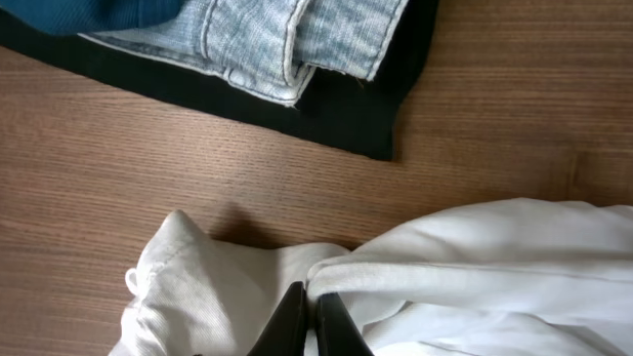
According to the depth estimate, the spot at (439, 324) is 16 cm from the camera.
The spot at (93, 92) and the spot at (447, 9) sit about 23 cm from each other.
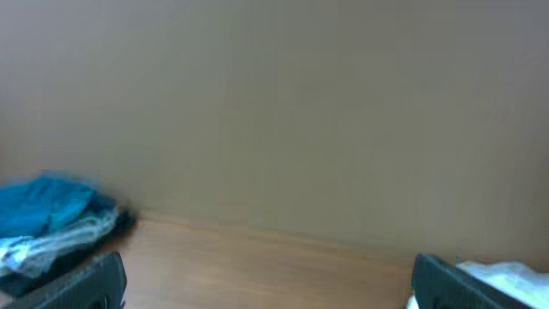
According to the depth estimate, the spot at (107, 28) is 58 cm from the camera.
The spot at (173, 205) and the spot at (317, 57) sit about 47 cm from each other.
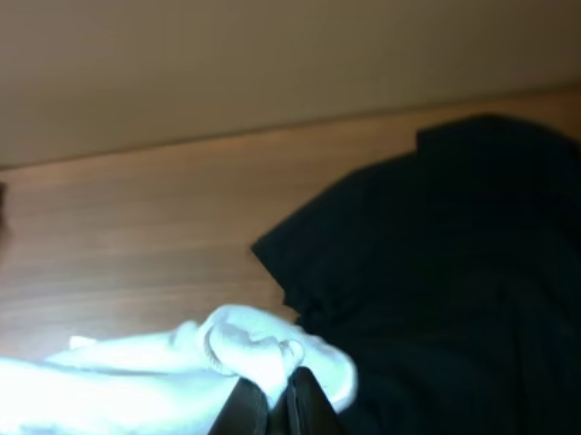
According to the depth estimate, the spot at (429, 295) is 52 cm from the camera.
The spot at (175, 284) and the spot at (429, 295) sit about 32 cm from each other.
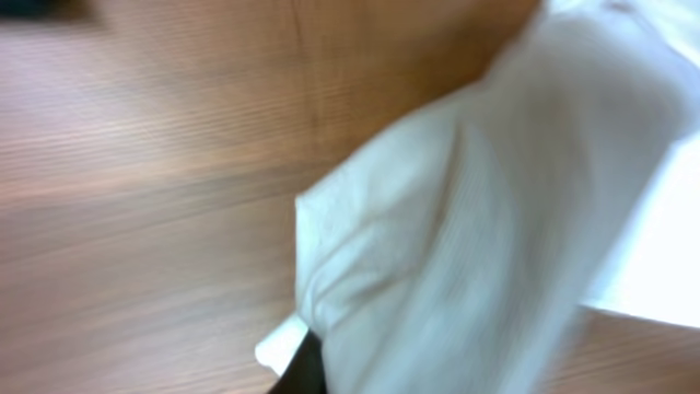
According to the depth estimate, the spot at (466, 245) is 18 cm from the camera.
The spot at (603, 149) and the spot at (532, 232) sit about 7 cm from each other.
